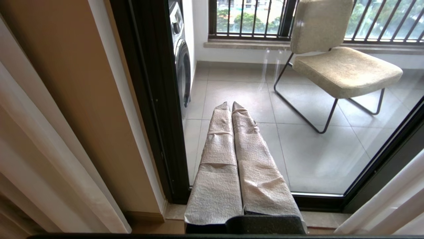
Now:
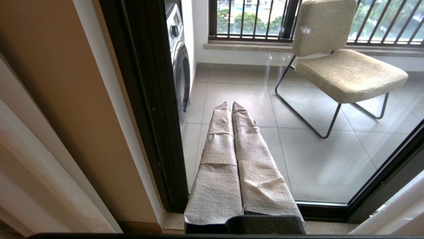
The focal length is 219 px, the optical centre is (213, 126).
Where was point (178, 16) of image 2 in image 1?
[178, 14]
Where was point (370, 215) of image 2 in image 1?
[363, 205]
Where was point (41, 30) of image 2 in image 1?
[57, 25]
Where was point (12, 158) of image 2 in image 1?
[29, 143]
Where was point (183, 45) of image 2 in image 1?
[183, 42]
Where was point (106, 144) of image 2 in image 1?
[113, 133]
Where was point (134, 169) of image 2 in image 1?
[139, 159]
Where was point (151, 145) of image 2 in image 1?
[155, 136]
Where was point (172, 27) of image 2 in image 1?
[173, 24]
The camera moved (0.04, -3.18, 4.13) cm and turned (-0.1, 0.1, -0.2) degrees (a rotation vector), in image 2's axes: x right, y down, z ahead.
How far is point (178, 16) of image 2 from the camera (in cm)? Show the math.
Match in image 1: (178, 14)
Lens distortion: small
Without the rotation = (178, 14) rotated by (0.1, -0.1, 0.2) degrees = (178, 13)
Disparity in y = 13 - 16 = -3 px, too small to triangulate
Depth ~ 112.4 cm
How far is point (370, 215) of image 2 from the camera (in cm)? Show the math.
Match in image 1: (363, 205)
Lens distortion: small
Without the rotation = (363, 205) rotated by (0.1, -0.1, 0.2) degrees = (362, 205)
Disparity in y = 205 - 215 = -10 px
Pixels from centre = 205 - 126 = 79 px
Depth = (focal length * move down - pixels from centre * move ahead) / disparity = (219 * (-3.18) - 79 * 4.13) / (-10) = (-696.42 - 326.27) / (-10) = -1022.69 / (-10) = 102.3 cm
